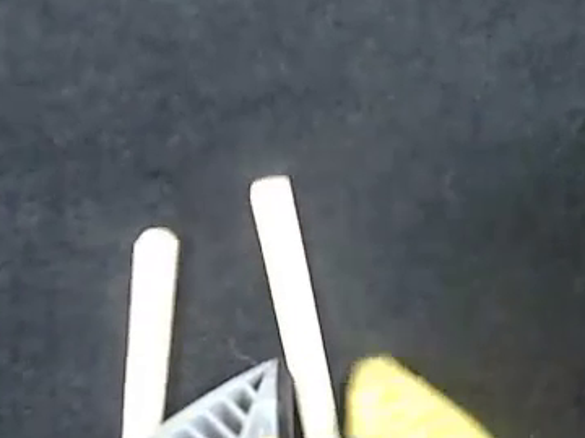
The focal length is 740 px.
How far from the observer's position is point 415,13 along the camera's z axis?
4.55 inches

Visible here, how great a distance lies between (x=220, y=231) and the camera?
0.411 ft

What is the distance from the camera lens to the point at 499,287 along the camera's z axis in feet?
0.41

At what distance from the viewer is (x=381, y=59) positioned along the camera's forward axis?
11.8 centimetres

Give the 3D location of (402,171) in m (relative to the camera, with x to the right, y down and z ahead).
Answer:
(0.018, -0.008, 0.122)

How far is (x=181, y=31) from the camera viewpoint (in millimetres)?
117

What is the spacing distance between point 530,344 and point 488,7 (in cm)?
5.8

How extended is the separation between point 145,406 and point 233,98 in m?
0.06

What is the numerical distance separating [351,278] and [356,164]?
0.02m

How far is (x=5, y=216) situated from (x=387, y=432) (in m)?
0.07

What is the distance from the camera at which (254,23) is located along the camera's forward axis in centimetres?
11.7

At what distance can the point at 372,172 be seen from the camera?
12.2 centimetres

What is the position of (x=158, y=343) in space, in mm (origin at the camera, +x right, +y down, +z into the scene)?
(-24, 22, 130)

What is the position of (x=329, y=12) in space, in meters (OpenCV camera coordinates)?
(0.006, -0.032, 0.116)

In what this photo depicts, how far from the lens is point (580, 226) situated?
0.12m

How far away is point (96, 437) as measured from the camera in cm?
13.5

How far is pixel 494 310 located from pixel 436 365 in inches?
0.57
